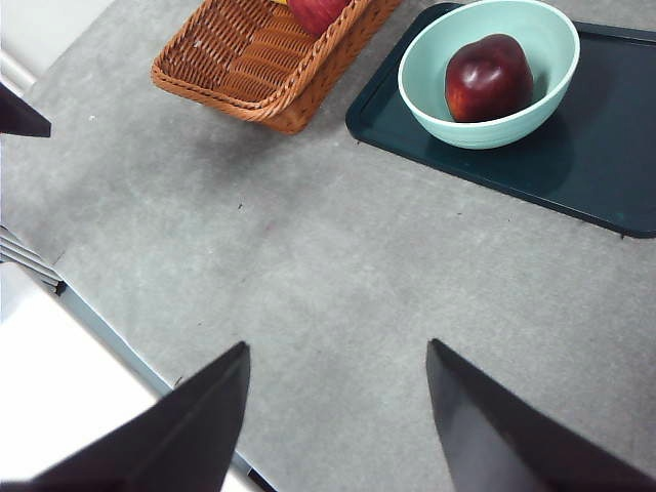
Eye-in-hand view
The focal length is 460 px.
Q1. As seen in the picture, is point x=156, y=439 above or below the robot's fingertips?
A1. below

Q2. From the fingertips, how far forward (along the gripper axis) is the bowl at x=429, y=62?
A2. 11.3 in

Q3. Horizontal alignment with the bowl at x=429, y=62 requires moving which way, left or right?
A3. right

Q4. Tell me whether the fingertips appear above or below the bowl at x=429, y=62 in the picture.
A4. below

